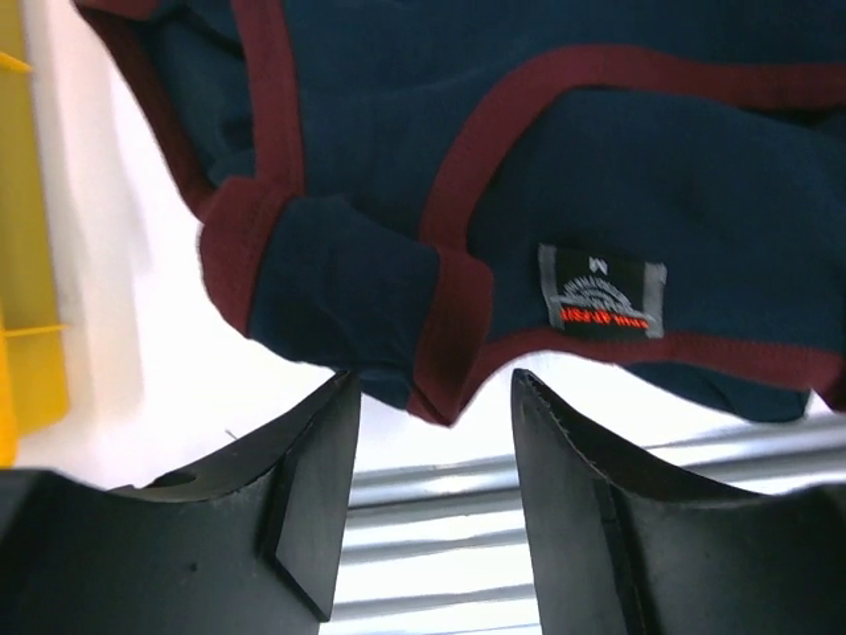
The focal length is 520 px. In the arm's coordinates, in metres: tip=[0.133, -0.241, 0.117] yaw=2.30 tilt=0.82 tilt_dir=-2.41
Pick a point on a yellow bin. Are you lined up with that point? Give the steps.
Yellow bin: at (33, 386)
Where the gripper would land if lowered straight down: (433, 382)
Error right in the image ~ -0.188 m
Error up in the image ~ -0.017 m
Image right, in the arm's axes = (cos(yaw), sin(yaw)) = (cos(2.30), sin(2.30)) = (-0.666, 0.746)
Image up, in the arm's axes = (-sin(yaw), cos(yaw)) = (-0.746, -0.666)
Move = error right * image right + error up * image up = -0.188 * (-0.666, 0.746) + (-0.017) * (-0.746, -0.666) = (0.138, -0.129) m
New position = tip + move = (0.133, -0.241) + (0.138, -0.129) = (0.271, -0.370) m
Length of the move = sqrt(0.138**2 + (-0.129)**2) = 0.189 m
Lined up (within 0.02 m)? 0.189 >= 0.02, so no
